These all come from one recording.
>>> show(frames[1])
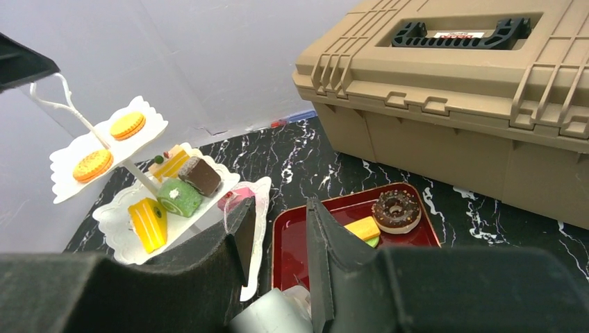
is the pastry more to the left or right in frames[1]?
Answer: left
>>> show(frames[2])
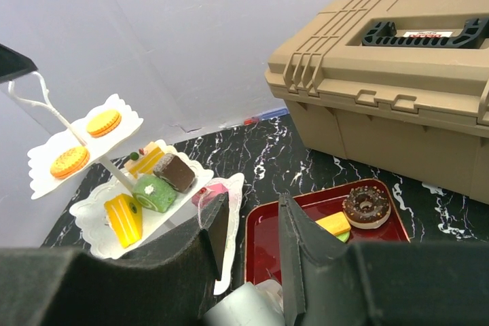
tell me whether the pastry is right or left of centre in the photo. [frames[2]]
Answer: left
